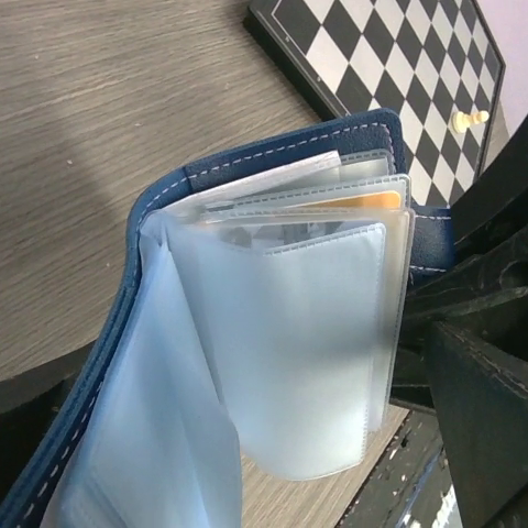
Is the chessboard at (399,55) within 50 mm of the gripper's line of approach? no
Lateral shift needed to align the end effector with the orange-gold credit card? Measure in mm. 23 right
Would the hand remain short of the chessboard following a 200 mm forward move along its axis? yes
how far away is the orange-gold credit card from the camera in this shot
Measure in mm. 117
